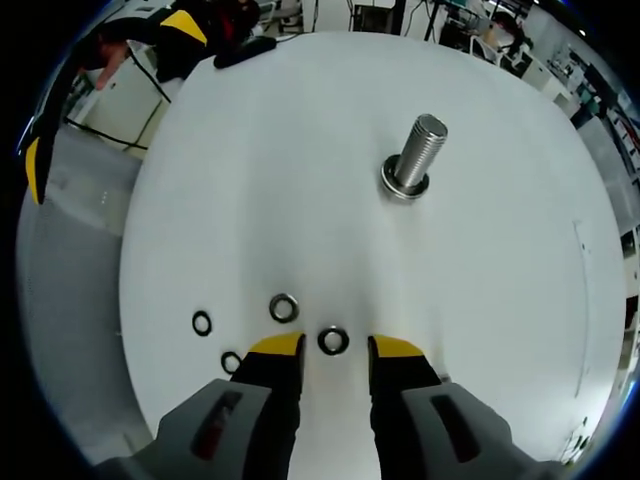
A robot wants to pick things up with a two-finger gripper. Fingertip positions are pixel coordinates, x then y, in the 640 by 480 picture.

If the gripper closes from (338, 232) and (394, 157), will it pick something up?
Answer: No

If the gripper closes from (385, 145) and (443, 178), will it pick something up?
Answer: Yes

